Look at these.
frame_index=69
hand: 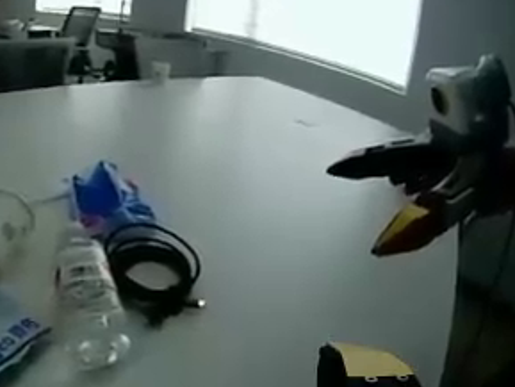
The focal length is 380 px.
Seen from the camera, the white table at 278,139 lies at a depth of 39.9in.
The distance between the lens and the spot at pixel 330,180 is 32.8in.
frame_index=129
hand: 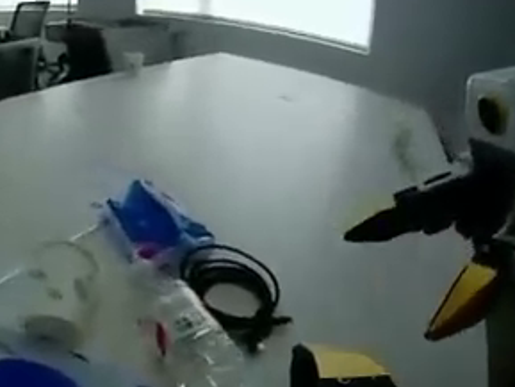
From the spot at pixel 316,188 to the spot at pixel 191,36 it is 93.5in.
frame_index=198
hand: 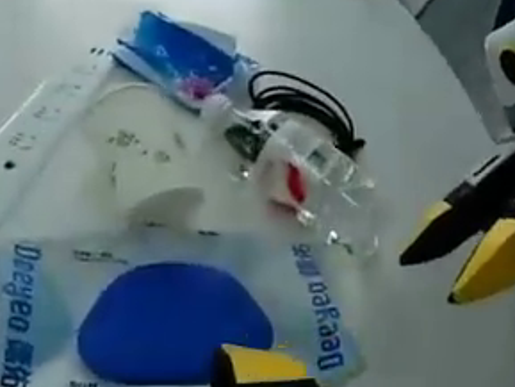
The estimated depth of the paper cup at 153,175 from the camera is 8.7in.
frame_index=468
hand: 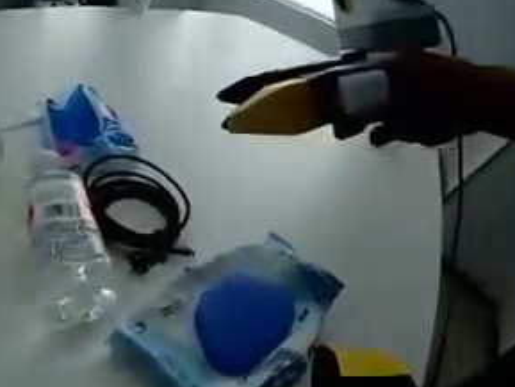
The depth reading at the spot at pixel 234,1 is 99.1in.
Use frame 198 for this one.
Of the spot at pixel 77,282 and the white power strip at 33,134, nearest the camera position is the spot at pixel 77,282.
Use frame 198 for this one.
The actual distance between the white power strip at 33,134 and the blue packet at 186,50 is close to 6.9in.
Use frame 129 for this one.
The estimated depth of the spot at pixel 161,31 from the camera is 64.0in.
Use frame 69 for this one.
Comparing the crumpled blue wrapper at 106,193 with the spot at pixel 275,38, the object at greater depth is the spot at pixel 275,38.
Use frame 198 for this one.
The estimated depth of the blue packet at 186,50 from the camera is 14.2in.
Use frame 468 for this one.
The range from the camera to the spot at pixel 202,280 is 12.7in.
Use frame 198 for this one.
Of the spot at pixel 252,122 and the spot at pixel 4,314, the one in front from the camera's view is the spot at pixel 4,314.
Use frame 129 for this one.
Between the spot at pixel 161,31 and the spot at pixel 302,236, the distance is 56.4in.
